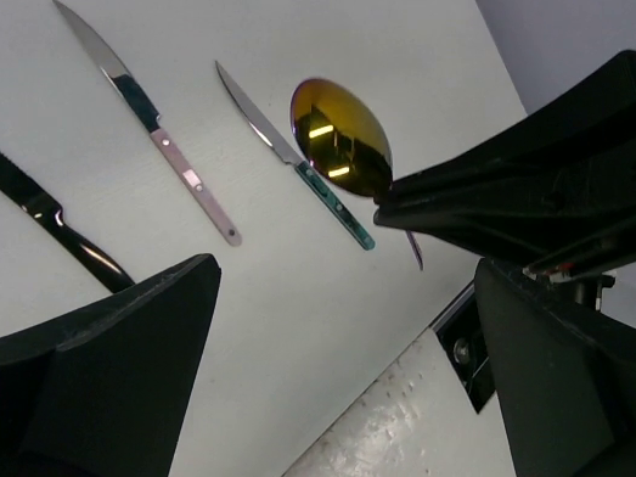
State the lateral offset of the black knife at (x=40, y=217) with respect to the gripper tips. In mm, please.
222 left
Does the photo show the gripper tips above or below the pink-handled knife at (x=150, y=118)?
below
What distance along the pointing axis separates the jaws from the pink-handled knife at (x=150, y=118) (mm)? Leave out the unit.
219
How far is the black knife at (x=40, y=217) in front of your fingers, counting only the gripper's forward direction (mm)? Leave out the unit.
123
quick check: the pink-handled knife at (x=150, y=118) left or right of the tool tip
left
